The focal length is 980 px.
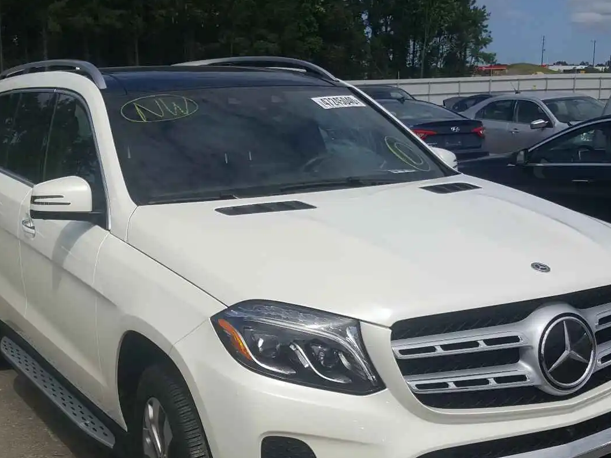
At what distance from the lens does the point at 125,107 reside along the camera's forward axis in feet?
14.7

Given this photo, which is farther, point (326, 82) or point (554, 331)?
point (326, 82)

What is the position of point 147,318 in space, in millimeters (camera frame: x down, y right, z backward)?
(321, -564, -3470)

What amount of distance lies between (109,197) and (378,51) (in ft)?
221

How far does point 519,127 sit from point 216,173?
1353 cm

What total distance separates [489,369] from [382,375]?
36 cm

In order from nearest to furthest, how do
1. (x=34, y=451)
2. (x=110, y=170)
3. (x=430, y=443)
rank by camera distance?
(x=430, y=443)
(x=110, y=170)
(x=34, y=451)

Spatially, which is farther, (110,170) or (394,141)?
(394,141)

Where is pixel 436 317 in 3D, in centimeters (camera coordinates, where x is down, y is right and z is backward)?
(27, 41, -304)

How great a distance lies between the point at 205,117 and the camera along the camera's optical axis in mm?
4593

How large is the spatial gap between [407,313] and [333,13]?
6139cm

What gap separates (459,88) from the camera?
3822 centimetres

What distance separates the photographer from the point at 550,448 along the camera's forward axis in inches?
122

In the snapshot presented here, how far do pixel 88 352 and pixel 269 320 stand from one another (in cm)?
138

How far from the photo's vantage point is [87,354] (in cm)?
416

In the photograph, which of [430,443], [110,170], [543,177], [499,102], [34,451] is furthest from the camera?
[499,102]

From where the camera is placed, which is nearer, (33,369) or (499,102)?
(33,369)

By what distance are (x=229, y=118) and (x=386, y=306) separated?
188 centimetres

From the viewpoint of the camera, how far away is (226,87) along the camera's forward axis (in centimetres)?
484

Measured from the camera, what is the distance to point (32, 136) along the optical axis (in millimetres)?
5299

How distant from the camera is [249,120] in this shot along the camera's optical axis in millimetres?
4666

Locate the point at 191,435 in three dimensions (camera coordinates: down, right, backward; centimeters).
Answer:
(68, -38, -321)

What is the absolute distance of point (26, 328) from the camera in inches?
201
